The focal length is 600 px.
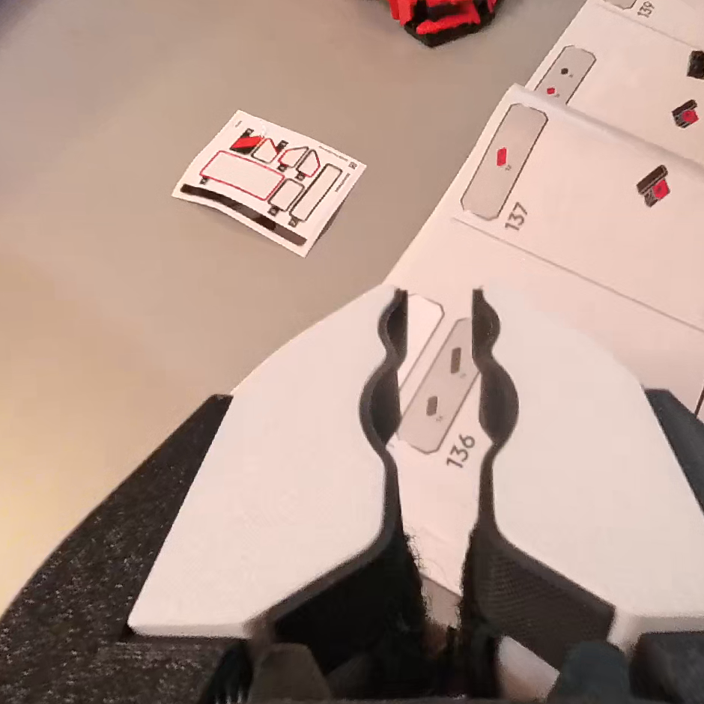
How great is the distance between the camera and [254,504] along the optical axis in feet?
0.264

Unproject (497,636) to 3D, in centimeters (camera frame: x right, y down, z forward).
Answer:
(4.7, 8.9, 18.6)

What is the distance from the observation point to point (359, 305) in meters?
0.119

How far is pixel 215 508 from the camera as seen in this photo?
8.0 cm

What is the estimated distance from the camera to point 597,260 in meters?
0.226

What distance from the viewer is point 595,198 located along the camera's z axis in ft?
0.749

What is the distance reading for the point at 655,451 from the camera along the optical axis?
0.078m

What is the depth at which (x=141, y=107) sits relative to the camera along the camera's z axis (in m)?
0.284

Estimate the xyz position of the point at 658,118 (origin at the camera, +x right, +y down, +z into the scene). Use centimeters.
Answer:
(14.5, -10.9, 26.0)

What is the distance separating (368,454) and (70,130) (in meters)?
0.257

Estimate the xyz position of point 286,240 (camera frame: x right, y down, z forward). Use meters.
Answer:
(-0.024, -0.046, 0.251)

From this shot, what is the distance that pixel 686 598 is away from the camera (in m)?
0.061

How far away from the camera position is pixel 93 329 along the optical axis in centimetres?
24.4
